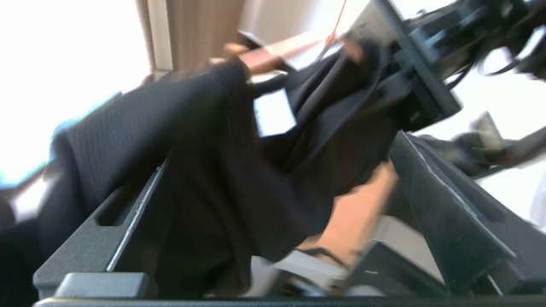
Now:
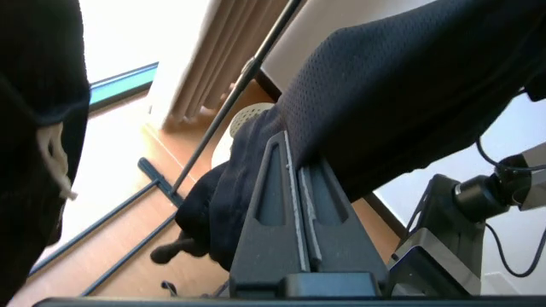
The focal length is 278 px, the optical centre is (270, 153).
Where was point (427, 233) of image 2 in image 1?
[392, 221]
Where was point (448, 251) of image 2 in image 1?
[419, 237]
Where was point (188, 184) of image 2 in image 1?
hidden
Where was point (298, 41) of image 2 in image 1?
out of view
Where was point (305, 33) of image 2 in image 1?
out of view
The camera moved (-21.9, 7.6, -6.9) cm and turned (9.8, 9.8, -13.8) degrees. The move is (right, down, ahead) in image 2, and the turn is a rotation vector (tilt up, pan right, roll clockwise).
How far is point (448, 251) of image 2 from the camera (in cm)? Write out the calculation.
Same point in image 1: (419, 237)
Lens distortion: small
Corrected for the turn = (419, 237) rotated by (-9.8, -9.8, 13.8) degrees = (342, 313)
Parallax in x = 342 − 448 = -106 px
Pixels from centre = 342 − 270 = 72 px
Depth = (focal length × move right − pixels from centre × move ahead) ÷ parallax = (278 × (-21.9) − 72 × (-6.9)) ÷ (-106) = (-6088.2 − (-496.8)) ÷ (-106) = -5591.4 ÷ (-106) = 52.7 cm
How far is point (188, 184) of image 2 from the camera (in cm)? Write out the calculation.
Same point in image 1: hidden, so can't triangulate
Estimated depth ≈ 126.9 cm
